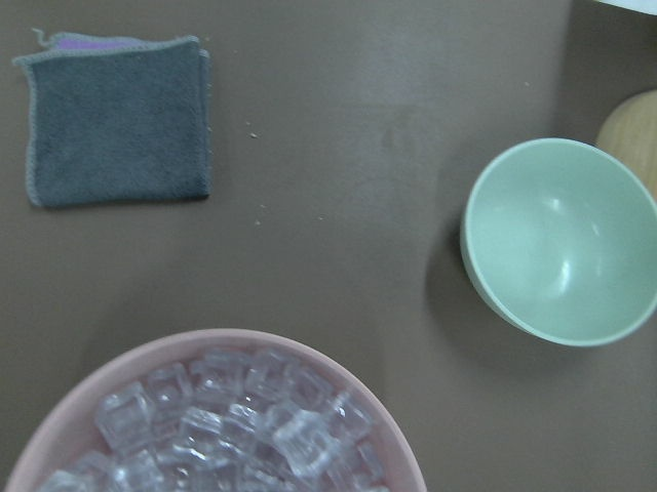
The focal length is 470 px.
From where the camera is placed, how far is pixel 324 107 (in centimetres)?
37.0

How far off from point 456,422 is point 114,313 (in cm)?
24.6

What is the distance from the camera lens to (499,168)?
1.025 feet

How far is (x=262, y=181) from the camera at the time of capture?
35.3 centimetres

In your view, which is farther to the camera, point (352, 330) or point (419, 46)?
point (419, 46)

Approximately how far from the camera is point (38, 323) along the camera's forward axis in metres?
0.321

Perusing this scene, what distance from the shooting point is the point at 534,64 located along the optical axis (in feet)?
1.284

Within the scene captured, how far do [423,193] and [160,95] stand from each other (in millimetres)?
209

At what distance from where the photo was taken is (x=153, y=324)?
12.84 inches

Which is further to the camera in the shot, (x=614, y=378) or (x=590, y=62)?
(x=590, y=62)

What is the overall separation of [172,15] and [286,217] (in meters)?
0.188

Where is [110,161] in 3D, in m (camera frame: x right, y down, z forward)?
(-0.155, -0.059, 0.336)

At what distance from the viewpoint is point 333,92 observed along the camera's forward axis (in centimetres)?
37.3

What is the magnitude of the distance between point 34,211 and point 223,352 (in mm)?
194

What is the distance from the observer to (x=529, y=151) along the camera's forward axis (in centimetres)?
31.6

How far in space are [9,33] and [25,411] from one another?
28.1cm

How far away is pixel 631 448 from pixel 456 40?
335mm

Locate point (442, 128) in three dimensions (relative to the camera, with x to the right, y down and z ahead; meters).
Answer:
(0.089, -0.091, 0.373)

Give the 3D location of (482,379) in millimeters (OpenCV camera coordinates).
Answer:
(108, 95, 333)

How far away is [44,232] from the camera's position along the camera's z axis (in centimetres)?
33.3

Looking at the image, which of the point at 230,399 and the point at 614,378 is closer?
the point at 230,399

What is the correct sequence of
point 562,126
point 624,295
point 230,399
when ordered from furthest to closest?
point 562,126 > point 624,295 > point 230,399

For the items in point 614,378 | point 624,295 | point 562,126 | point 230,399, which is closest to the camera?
point 230,399
